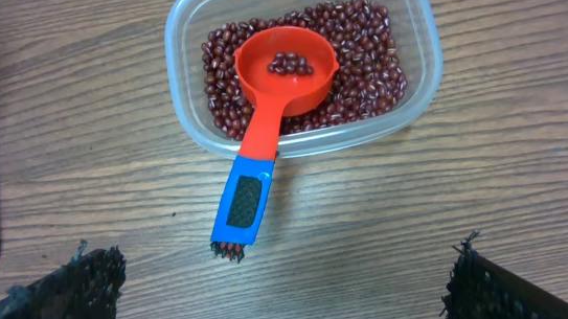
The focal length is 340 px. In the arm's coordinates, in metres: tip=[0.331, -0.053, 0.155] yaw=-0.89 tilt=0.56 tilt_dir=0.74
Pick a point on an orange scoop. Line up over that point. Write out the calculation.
Orange scoop: pixel (285, 97)
Going straight down, the gripper lands at: (299, 218)
Offset right in the image ≈ -0.008 m
Offset up in the image ≈ 0.075 m
Image right, in the arm's axes = (cos(yaw), sin(yaw)) = (cos(-0.89), sin(-0.89)) = (0.629, -0.777)
Image up, in the arm's axes = (-sin(yaw), cos(yaw)) = (0.777, 0.629)
Move = offset right × image right + offset up × image up = -0.008 × (0.629, -0.777) + 0.075 × (0.777, 0.629) = (0.053, 0.053) m
New position = tip + move = (0.331, -0.053) + (0.053, 0.053) = (0.384, 0.000) m
Length of the move = √(0.053² + 0.053²) = 0.075 m
Lined up already (within 0.02 m)? 0.075 ≥ 0.02, so no
